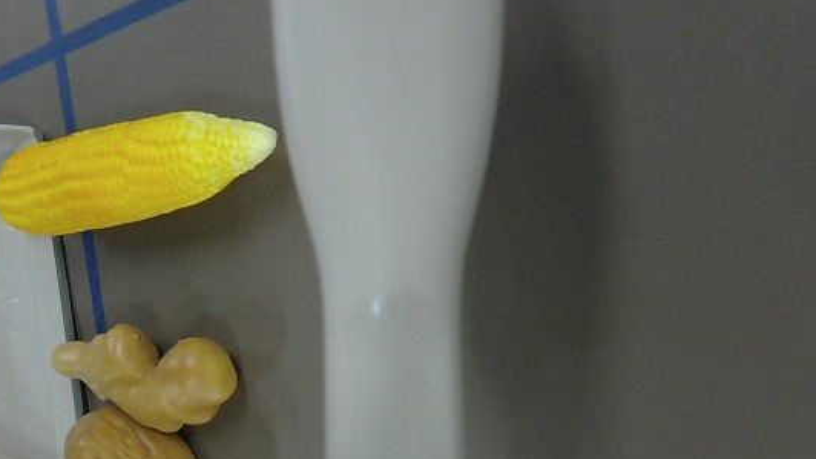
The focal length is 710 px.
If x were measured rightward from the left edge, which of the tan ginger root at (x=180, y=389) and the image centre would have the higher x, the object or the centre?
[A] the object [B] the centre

[B]

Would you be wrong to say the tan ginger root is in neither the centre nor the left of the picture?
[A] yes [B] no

[A]

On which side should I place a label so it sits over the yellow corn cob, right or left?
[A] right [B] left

[B]

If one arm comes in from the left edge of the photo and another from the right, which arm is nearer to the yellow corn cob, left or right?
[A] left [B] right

[A]

